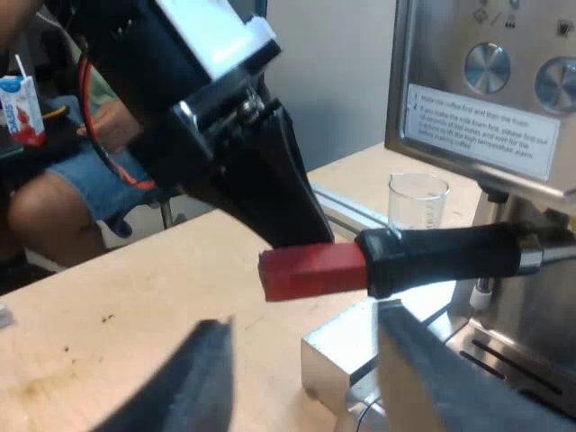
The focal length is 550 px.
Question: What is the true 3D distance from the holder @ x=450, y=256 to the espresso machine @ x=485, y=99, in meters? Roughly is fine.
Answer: 0.09 meters

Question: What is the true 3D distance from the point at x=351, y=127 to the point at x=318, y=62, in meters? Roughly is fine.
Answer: 0.18 meters

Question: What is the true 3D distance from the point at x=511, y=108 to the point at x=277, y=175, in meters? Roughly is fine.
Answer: 0.10 meters

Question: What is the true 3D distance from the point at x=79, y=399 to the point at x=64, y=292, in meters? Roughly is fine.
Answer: 0.15 meters

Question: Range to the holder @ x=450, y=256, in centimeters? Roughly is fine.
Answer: 28 centimeters

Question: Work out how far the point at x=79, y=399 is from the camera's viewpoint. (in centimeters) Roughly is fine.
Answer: 43 centimeters

